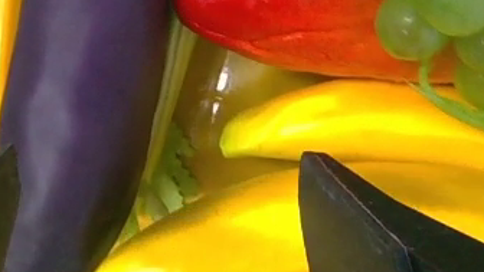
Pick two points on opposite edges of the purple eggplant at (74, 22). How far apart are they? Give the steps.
Actual span: about 4.2 cm
Edge pixels: (20, 15), (165, 36)
Span in the image = sqrt((165 - 20)^2 + (36 - 15)^2) = 147 px
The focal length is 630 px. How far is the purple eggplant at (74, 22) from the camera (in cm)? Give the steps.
Distance = focal length * actual span / span in the image = 630 * 4.2 / 147 = 18.0 cm
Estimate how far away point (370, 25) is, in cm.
17.1
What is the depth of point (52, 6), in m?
0.174
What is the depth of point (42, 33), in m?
0.177
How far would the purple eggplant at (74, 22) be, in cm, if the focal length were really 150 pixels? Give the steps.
Distance = focal length * actual span / span in the image = 150 * 4.2 / 147 = 4.3 cm
